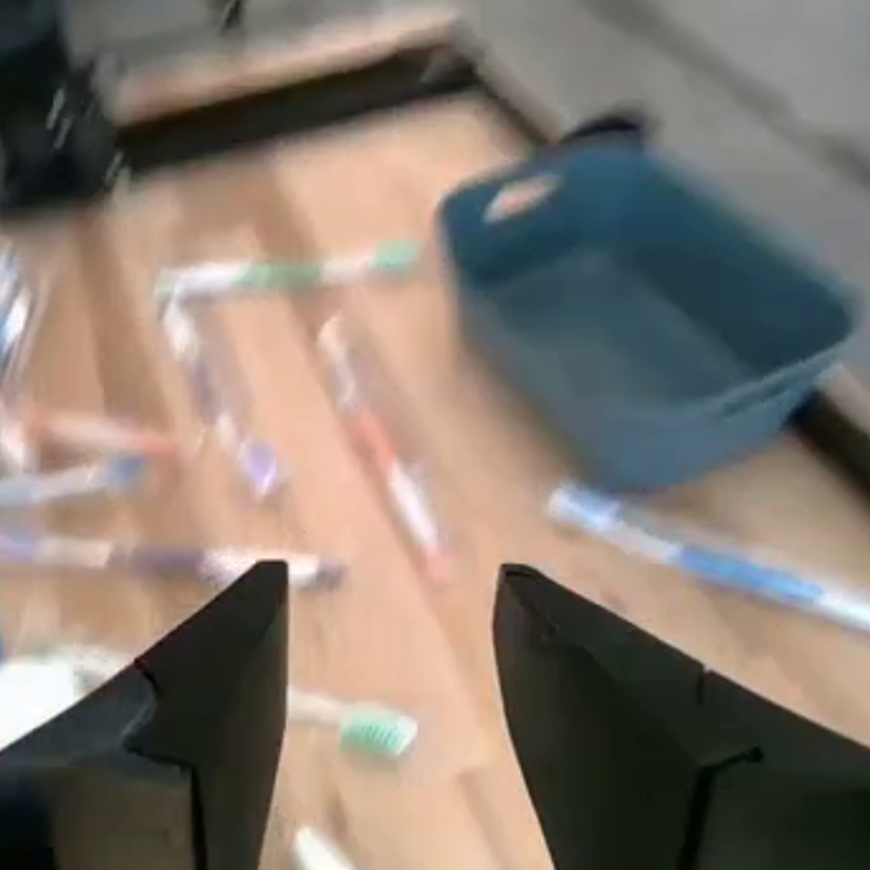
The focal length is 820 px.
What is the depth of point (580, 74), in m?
2.358
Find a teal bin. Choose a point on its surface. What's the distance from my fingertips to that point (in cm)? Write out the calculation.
Where the fingertips would meet: at (395, 597), depth ≈ 10.9 cm
Teal bin: at (651, 317), depth ≈ 49.5 cm
Forward = object depth - fingertip depth = 49.5 - 10.9 = 38.6 cm
Right of the fingertips ≈ 19.3 cm
Down from the fingertips ≈ -10.4 cm
Distance = √(forward² + right² + down²) = √(38.6² + 19.3² + (-10.4)²) = 44.4 cm
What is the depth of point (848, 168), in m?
1.953
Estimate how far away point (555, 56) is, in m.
2.448
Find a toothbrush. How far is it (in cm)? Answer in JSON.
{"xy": [582, 507], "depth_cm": 40.9}
